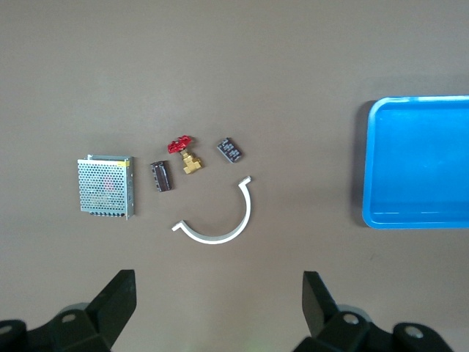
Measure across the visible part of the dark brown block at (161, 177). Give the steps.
Actual size ≈ 6.2 cm
Edge pixels: (158, 161), (165, 190)
Size in pixels = √((165 − 158)² + (190 − 161)²) = 30 px
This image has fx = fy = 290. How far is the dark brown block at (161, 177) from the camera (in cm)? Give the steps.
Distance from the camera = focal length × actual size ÷ size in pixels = 290 × 6.2 ÷ 30 = 59.9 cm
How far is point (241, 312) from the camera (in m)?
0.67
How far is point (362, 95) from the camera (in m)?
0.56
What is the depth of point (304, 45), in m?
0.55
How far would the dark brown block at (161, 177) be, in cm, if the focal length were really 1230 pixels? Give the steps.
Distance from the camera = focal length × actual size ÷ size in pixels = 1230 × 6.2 ÷ 30 = 254.2 cm
